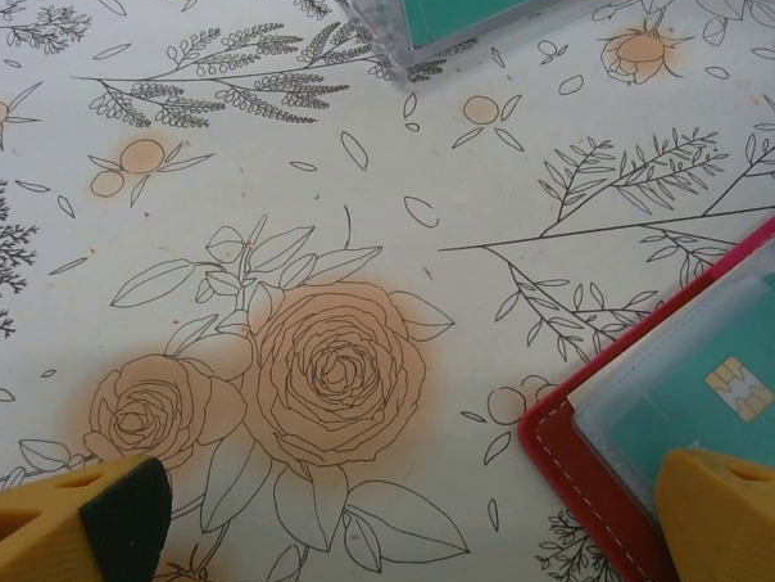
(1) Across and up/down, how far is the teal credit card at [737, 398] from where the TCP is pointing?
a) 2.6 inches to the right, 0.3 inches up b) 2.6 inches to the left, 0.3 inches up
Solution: a
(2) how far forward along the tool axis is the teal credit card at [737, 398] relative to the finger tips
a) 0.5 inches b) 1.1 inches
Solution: a
